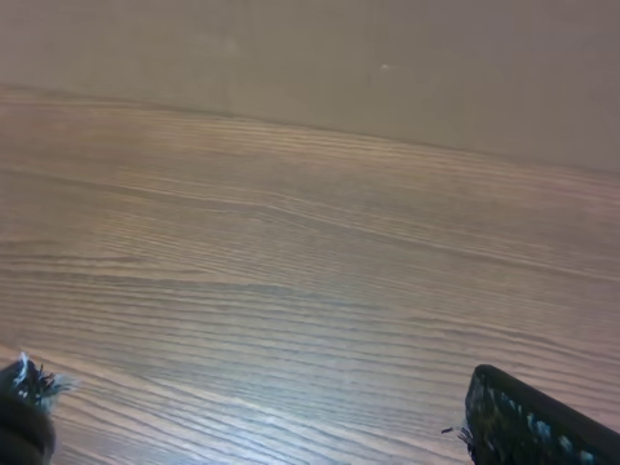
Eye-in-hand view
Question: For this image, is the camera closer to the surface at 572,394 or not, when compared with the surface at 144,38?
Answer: Yes.

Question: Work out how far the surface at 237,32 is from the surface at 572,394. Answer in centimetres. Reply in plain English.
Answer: 51.7 cm

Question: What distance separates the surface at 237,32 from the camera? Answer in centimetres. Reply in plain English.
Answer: Somewhere near 50.0 cm.

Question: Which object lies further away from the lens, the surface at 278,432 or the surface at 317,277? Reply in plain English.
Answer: The surface at 317,277 is farther.

